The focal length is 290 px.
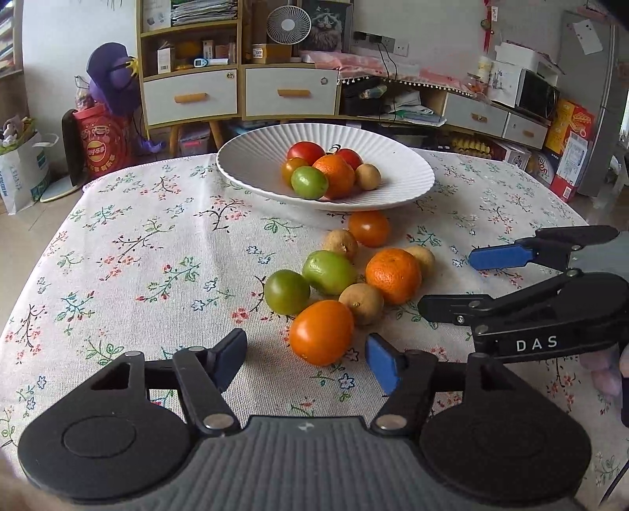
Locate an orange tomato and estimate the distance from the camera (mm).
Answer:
(320,332), 135 mm

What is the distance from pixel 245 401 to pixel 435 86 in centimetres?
134.7

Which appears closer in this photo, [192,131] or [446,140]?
[192,131]

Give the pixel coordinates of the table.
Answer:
(137, 256)

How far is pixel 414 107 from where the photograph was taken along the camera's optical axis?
41.79 inches

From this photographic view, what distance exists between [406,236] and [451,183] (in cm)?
16.7

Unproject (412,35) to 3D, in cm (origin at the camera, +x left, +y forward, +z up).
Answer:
(-52.1, 101.8, 113.7)

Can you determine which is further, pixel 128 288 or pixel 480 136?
pixel 480 136

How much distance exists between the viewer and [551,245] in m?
0.143

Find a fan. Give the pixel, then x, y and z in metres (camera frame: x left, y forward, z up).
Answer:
(289, 24), at (0.063, 0.821, 0.923)

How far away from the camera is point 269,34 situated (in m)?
0.843

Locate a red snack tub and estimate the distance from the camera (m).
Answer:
(96, 142), 0.852 m

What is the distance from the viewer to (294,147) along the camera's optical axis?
0.883 feet

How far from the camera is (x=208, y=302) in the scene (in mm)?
171

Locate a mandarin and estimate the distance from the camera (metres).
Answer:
(393, 276), 0.163 metres

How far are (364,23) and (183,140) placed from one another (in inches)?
37.94

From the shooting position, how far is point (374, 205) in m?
0.184

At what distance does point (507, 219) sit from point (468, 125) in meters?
1.198

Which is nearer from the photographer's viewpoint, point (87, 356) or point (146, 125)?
point (87, 356)

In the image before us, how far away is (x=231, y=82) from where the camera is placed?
0.850 metres

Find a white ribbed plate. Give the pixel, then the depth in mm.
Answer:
(251, 165), 259 mm

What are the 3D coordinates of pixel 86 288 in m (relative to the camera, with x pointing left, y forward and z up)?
(0.160, 0.170, -0.014)

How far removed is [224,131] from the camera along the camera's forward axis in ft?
3.390
